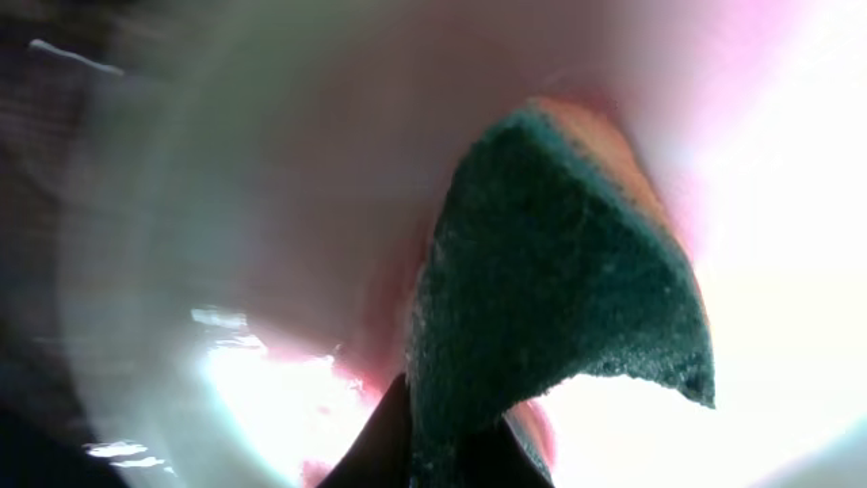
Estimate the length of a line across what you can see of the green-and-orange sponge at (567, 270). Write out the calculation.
Physical size ≈ 5.7 cm
Opposite edges: (412, 320), (674, 237)
Apparent size = sqrt((674 - 412)^2 + (320 - 237)^2) = 275 px
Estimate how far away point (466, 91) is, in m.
0.08
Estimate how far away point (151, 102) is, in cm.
6.9
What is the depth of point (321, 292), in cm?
9.1
